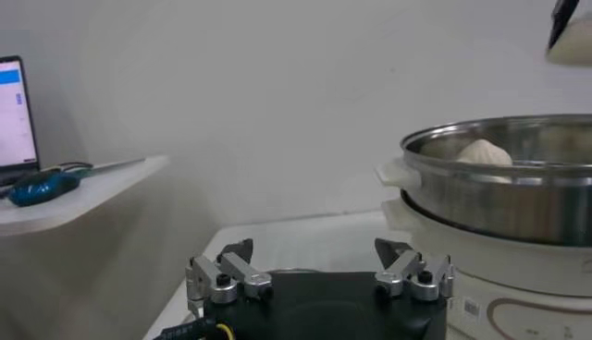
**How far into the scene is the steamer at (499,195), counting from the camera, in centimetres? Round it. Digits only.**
28

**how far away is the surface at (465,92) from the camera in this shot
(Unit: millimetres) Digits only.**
667

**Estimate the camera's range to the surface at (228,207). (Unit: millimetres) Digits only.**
775

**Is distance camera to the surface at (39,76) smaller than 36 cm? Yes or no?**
no

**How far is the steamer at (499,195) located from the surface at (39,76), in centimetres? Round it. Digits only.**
93

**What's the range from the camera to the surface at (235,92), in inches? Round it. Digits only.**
27

